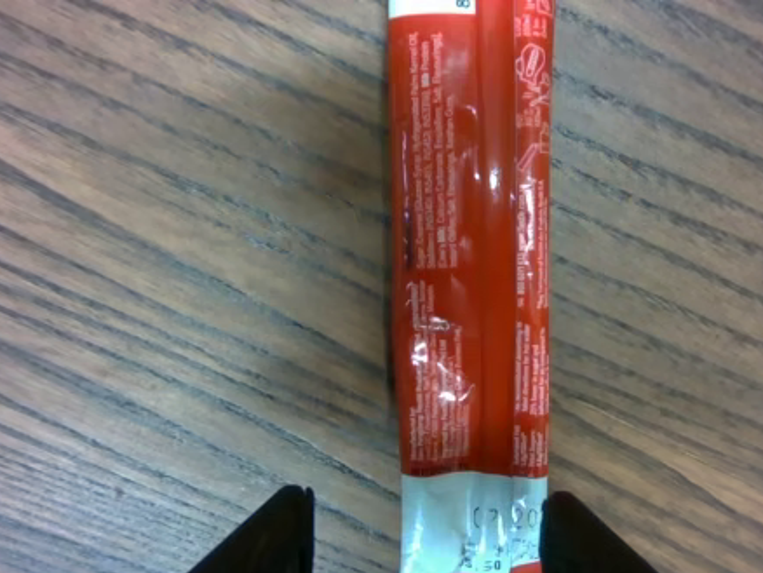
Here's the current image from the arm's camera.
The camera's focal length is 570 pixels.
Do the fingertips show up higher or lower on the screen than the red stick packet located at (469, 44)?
lower

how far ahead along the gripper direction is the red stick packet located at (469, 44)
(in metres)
0.035 m

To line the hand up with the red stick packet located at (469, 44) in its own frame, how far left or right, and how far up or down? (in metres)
0.006 m to the right / 0.073 m up

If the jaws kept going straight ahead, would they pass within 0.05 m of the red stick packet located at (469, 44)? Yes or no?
no

